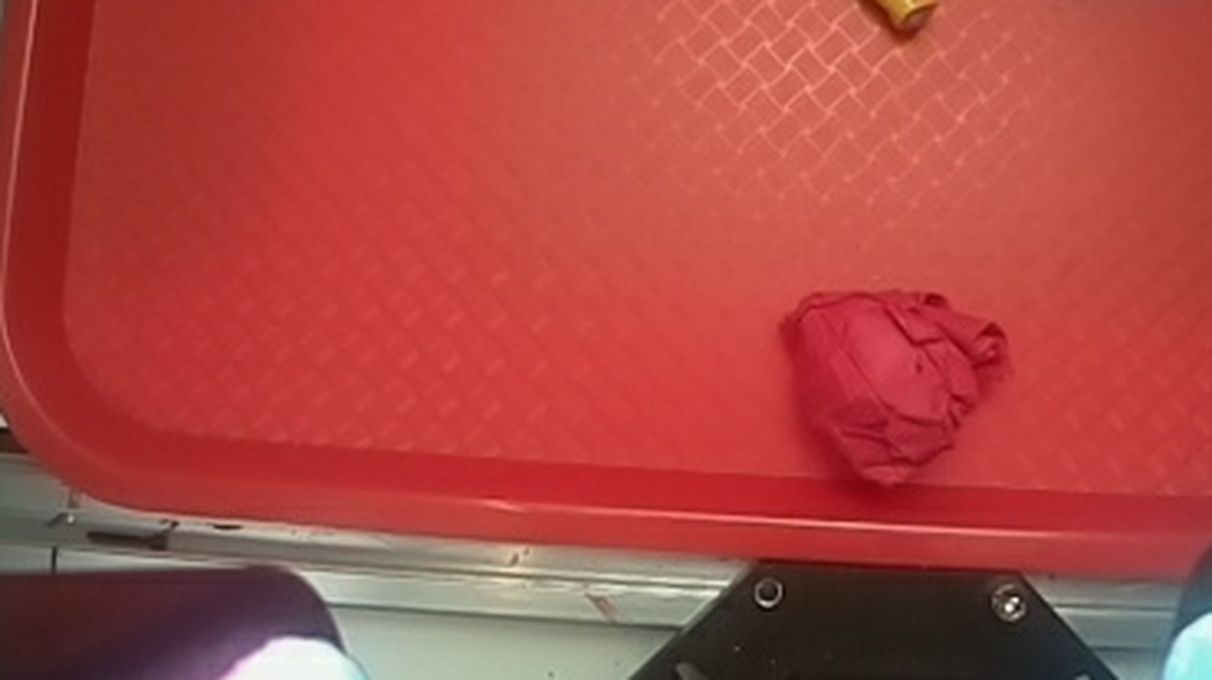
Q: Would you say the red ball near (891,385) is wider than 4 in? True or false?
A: false
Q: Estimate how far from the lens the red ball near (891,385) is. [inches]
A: 10.0 in
